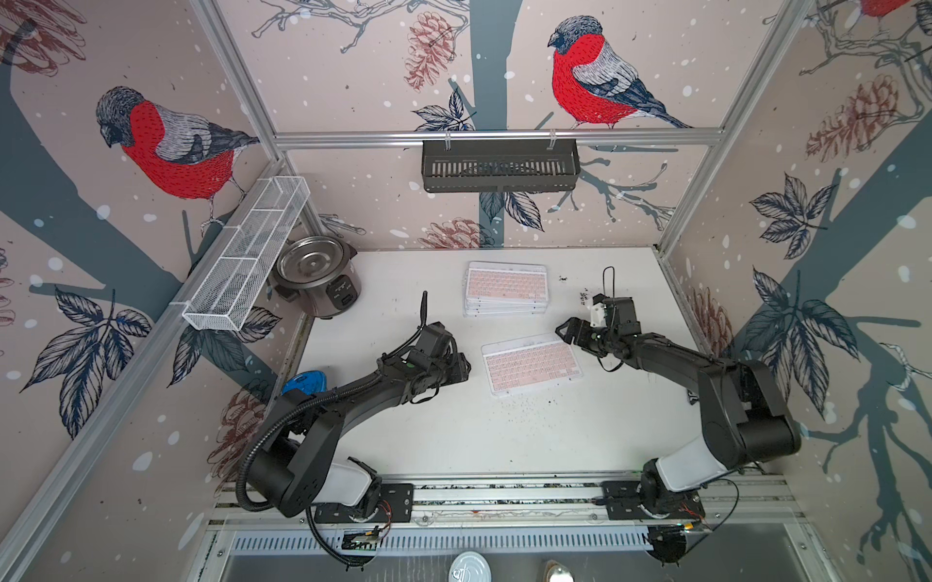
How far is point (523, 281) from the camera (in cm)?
109.6
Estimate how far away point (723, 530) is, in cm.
70.7
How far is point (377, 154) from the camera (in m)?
1.017
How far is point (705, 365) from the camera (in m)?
0.522
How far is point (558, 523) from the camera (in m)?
0.726
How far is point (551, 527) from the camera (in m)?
0.723
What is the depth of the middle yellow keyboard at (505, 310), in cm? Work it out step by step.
Opposite edges: (464, 313), (546, 308)
Real size ≈ 24.8 cm
Apparent size = √((546 − 464)² + (313 − 308)²) = 82 px
Focal length ≈ 350 px
Distance = focal length × real size / apparent size = 350 × 24.8 / 82 = 105.9 cm
